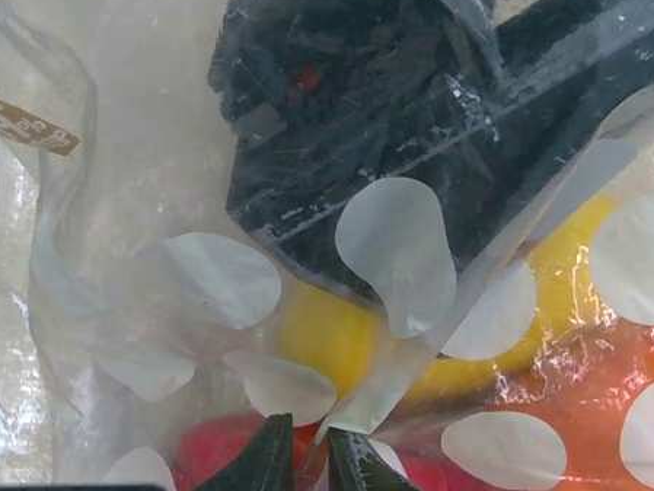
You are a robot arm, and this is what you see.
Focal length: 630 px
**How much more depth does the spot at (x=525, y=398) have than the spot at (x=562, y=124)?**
5.5 cm

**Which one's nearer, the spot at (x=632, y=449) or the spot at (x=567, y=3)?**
The spot at (x=567, y=3)

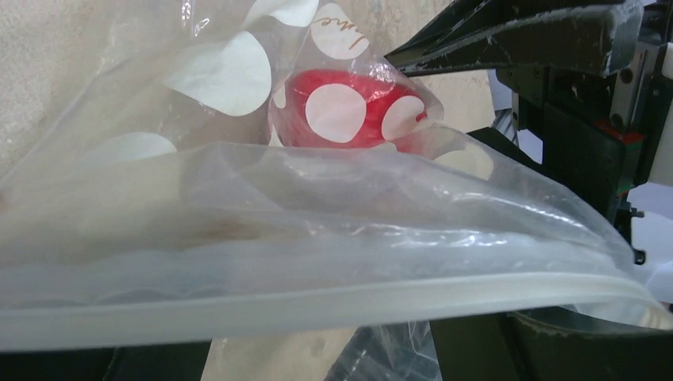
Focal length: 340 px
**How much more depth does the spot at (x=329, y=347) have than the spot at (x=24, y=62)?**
11.9 cm

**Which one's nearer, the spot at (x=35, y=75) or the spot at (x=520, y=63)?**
The spot at (x=35, y=75)

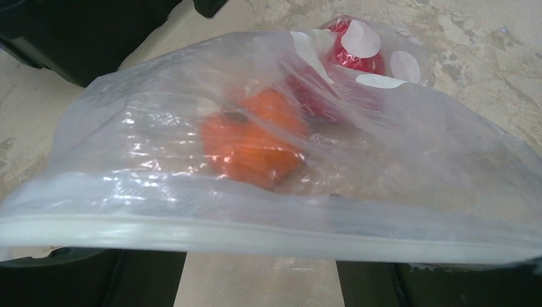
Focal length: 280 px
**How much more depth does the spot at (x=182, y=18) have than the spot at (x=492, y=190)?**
18.8 cm

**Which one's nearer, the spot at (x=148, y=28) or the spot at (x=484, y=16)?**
The spot at (x=484, y=16)

